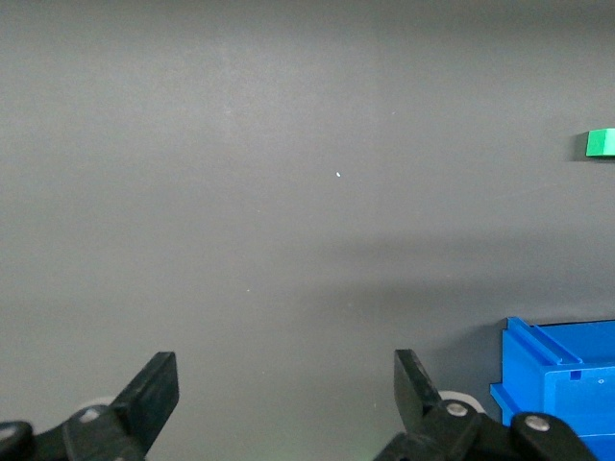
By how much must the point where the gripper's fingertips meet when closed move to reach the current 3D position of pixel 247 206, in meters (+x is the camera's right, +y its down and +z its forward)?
(-0.084, -0.103, 0.391)

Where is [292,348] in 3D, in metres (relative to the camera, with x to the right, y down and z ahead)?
(-0.029, 0.184, 0.602)

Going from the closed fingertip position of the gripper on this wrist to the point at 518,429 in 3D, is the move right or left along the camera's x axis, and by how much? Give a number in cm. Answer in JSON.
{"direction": "right", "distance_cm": 6.4}

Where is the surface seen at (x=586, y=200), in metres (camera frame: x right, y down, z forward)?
(0.404, -0.050, 0.539)

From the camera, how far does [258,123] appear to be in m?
0.529

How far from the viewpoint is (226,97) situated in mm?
523

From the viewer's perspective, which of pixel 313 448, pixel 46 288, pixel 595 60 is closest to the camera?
pixel 595 60

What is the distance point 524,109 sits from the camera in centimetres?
51.5

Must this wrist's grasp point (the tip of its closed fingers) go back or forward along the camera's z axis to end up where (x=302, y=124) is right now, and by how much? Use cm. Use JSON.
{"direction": "forward", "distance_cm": 36.4}

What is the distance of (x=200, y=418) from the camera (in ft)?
2.084

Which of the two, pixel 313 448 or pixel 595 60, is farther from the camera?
pixel 313 448

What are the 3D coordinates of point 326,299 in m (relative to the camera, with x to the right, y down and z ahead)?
(0.025, 0.101, 0.583)

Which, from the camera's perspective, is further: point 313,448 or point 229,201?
point 313,448

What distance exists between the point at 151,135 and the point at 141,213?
0.383ft

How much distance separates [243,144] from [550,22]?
1.458 ft

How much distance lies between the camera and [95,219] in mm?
565

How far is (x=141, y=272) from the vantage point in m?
0.581

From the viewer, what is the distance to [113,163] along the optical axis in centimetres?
54.6

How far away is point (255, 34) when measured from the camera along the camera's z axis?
50.4 cm

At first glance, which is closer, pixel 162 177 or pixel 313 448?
pixel 162 177

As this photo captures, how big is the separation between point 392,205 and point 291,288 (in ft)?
0.655

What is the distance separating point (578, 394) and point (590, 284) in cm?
18.0

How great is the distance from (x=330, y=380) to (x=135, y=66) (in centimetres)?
56.0

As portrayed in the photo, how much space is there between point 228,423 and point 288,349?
177 mm

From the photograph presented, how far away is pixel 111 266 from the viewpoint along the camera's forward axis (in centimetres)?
58.0

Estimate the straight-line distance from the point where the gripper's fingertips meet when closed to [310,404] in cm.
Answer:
51.1

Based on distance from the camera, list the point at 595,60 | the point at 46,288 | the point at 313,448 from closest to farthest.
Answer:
1. the point at 595,60
2. the point at 46,288
3. the point at 313,448
